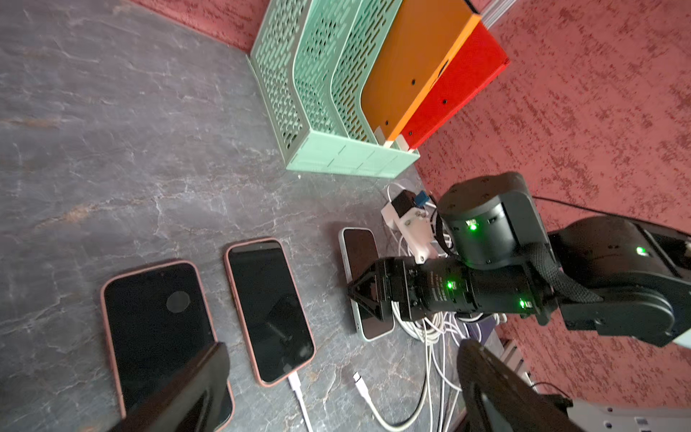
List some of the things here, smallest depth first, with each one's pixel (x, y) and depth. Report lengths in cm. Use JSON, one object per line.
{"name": "smartphone", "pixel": [157, 319], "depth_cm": 22.2}
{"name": "white charging cable", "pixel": [294, 381], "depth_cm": 26.9}
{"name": "smartphone", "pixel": [278, 334], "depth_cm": 27.9}
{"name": "orange folder", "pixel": [424, 36], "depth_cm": 38.6}
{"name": "red folder", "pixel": [481, 59], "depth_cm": 42.5}
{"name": "mint green file organizer", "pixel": [311, 61], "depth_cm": 48.1}

